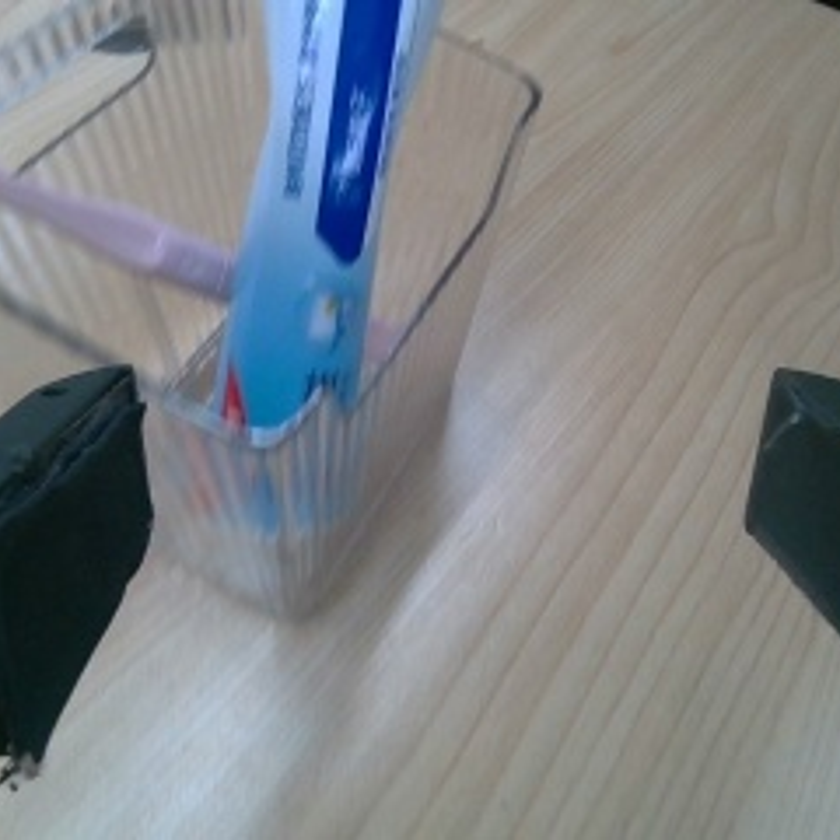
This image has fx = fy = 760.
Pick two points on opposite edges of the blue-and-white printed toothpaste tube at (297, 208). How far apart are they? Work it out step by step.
Physical span ≈ 2.7 cm
Edges: (248, 202), (380, 219)
Span in pixels = √((380 - 248)² + (219 - 202)²) = 133 px
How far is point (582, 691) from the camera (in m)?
0.201
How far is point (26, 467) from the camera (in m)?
0.075
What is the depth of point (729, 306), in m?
0.278
